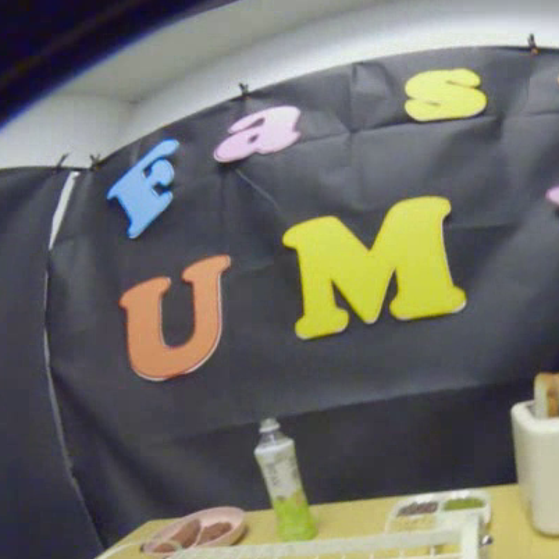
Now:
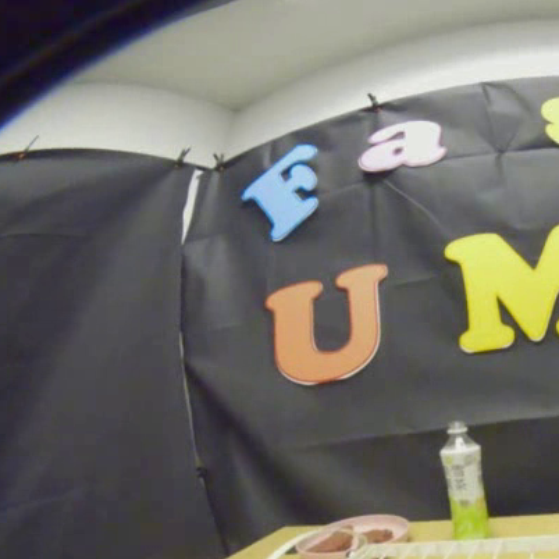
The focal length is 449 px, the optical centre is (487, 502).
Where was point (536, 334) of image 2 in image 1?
[369, 316]
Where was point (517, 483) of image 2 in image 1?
[355, 466]
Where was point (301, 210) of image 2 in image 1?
[156, 206]
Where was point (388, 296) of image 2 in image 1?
[230, 287]
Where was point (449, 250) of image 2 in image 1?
[287, 236]
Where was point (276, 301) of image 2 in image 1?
[128, 298]
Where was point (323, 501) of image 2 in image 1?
[181, 493]
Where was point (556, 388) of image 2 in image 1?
[391, 370]
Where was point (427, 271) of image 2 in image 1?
[267, 259]
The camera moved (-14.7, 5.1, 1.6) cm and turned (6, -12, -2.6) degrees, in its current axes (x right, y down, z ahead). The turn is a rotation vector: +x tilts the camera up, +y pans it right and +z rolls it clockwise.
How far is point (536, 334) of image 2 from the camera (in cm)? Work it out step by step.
Same point in image 1: (369, 316)
Lens distortion: too large to triangulate
Depth by eye: about 86.0 cm
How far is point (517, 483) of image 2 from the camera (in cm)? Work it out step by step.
Same point in image 1: (355, 466)
Lens distortion: too large to triangulate
Depth by eye: about 92.1 cm
